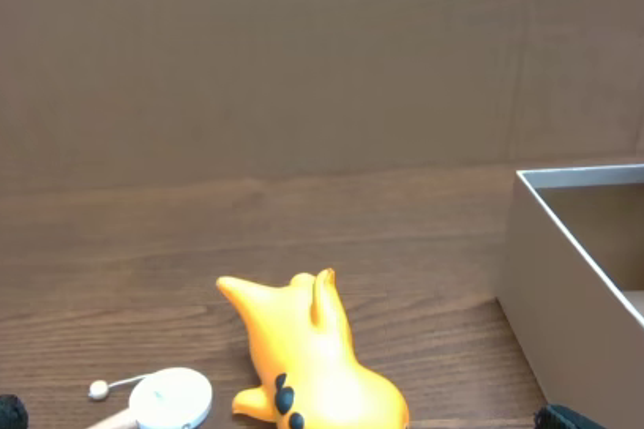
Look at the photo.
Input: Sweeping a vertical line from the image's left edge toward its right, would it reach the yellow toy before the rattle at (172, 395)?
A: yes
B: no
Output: B
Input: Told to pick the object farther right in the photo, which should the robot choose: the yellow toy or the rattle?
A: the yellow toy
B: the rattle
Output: A
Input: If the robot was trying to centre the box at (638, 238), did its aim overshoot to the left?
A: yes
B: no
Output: A
